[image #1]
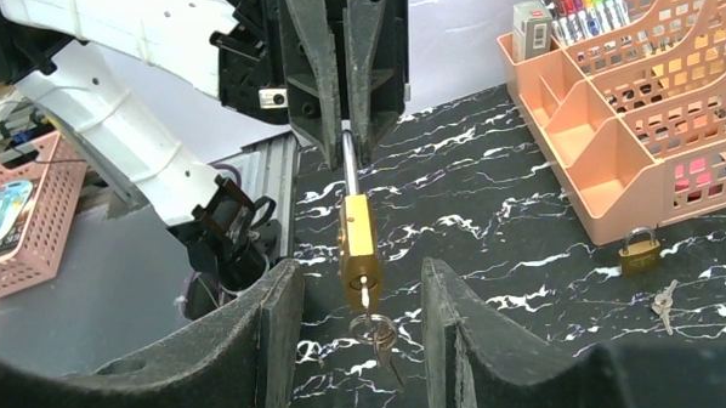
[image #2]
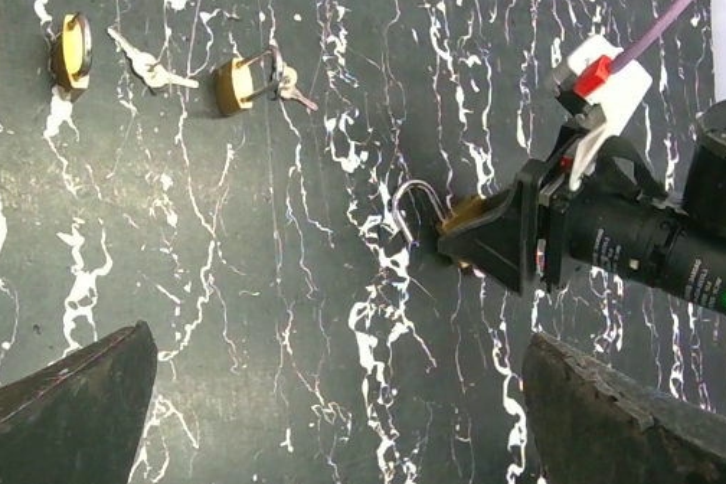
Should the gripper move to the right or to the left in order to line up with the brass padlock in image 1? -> Right
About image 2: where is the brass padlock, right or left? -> Left
